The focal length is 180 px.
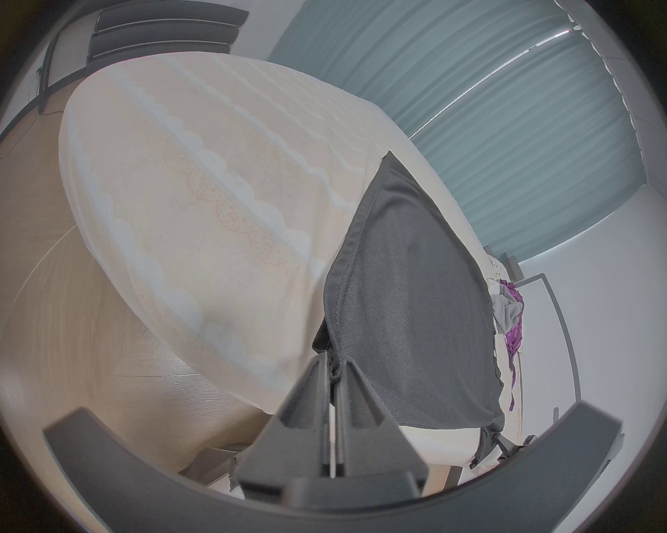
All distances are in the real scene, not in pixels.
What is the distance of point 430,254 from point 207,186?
26.9 cm

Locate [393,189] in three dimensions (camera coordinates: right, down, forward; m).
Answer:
(0.089, -0.114, 0.247)

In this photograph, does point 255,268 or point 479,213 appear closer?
point 255,268

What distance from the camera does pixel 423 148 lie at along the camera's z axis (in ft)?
4.169

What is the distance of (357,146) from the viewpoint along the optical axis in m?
0.271

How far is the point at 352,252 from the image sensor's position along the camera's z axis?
0.474 feet

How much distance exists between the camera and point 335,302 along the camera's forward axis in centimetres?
11.7

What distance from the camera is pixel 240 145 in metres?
0.121

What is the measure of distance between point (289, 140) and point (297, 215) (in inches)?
3.99

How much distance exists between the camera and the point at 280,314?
10.0 cm

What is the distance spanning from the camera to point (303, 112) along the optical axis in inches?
8.48

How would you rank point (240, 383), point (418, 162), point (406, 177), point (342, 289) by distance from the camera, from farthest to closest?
point (418, 162) > point (406, 177) > point (342, 289) > point (240, 383)

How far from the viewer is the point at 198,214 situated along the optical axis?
87 mm

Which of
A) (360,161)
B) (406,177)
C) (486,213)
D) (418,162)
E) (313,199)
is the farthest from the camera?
(486,213)

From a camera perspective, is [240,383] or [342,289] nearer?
[240,383]

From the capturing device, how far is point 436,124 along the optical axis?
108.7 cm

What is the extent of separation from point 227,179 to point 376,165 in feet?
0.810

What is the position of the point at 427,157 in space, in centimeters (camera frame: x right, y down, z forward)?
(81.8, -95.2, 130.4)

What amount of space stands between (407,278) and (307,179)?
0.462 feet

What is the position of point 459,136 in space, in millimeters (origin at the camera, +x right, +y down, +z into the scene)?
(1024, -1062, 1067)

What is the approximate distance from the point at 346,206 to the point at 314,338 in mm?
126
